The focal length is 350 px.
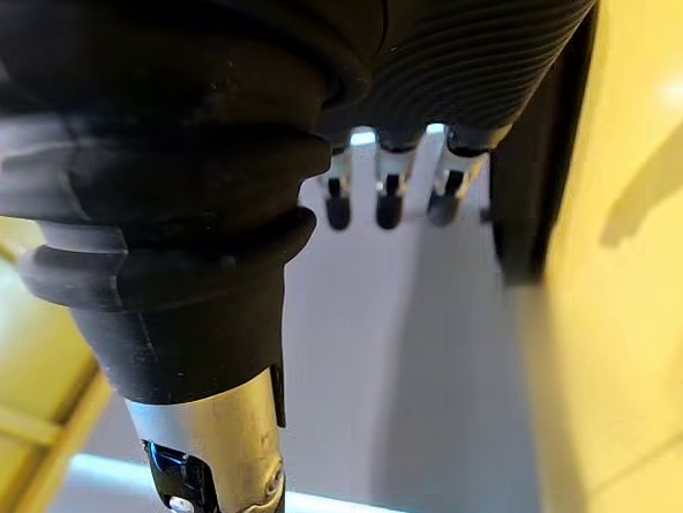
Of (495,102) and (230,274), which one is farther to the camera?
(495,102)

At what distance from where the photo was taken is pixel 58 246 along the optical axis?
0.210 ft

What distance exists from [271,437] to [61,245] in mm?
72

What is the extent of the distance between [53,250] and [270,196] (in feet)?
0.137

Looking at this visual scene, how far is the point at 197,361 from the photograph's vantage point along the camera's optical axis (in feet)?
0.253

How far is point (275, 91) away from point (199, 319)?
0.152ft

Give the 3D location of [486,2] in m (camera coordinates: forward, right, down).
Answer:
(0.074, 0.030, -0.053)

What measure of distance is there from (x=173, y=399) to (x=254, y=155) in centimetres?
5.9

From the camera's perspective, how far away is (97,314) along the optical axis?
2.73 inches

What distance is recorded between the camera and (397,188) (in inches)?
7.46

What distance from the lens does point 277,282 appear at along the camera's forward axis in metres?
0.083

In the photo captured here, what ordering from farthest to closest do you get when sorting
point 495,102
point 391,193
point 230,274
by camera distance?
1. point 391,193
2. point 495,102
3. point 230,274

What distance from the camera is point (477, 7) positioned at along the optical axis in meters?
0.074

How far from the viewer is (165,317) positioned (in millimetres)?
69

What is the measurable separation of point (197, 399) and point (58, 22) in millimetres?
74

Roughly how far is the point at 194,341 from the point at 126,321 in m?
0.014

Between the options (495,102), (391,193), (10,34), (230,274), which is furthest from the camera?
(391,193)

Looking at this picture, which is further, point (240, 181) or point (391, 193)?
point (391, 193)

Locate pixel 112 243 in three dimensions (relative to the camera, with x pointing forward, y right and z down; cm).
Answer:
(6.1, -4.0, -0.2)

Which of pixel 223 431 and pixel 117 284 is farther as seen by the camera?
pixel 223 431

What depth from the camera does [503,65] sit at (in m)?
0.089

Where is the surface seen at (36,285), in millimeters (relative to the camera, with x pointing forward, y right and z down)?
(66, -58, 6)

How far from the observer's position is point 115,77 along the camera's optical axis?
0.047 m
